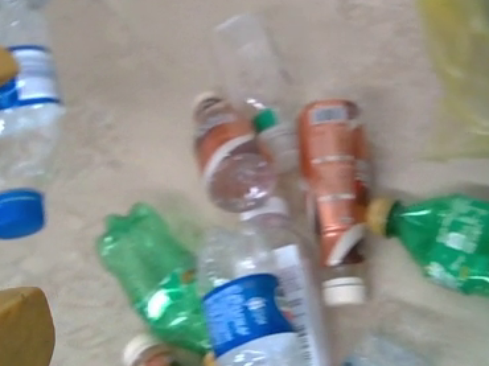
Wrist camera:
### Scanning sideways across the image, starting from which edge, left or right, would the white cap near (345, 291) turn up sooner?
Right.

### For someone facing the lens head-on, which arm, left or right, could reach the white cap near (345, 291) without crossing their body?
Left.

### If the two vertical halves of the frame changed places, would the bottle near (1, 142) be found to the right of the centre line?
Yes.

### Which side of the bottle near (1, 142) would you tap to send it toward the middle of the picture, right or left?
Left.

